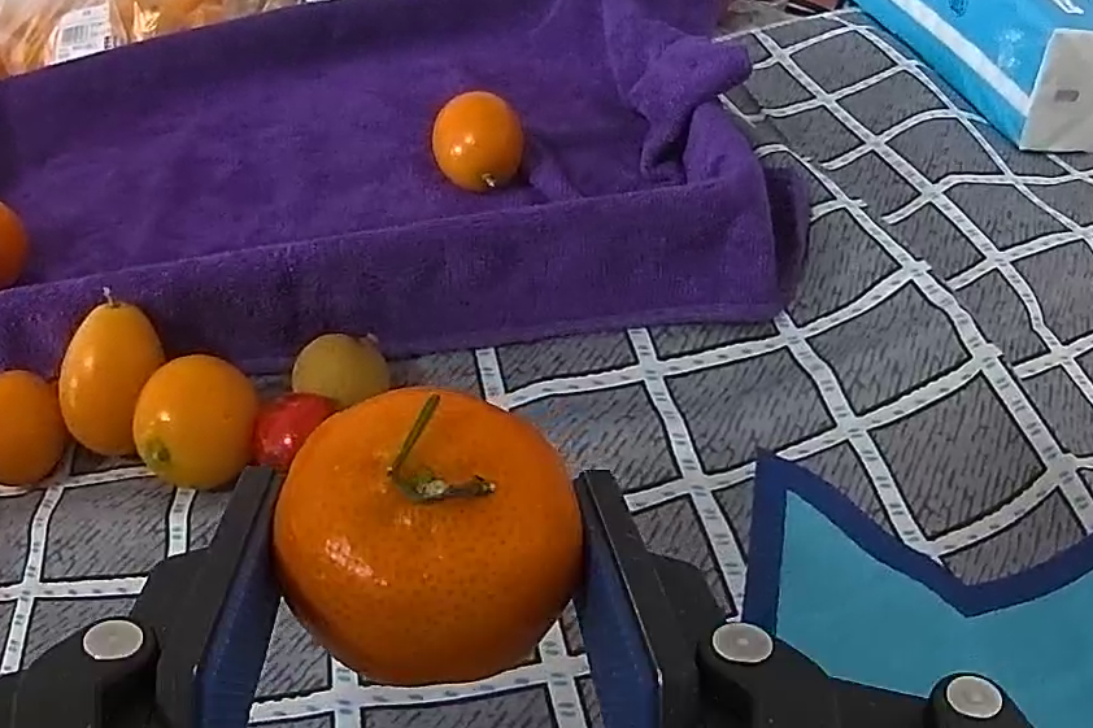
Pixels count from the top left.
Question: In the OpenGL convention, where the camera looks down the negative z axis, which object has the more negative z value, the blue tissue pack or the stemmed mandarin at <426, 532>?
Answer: the blue tissue pack

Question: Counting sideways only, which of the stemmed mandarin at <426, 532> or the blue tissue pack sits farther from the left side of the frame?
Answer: the blue tissue pack

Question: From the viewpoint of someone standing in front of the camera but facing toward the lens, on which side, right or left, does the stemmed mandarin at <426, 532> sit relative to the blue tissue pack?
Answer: right

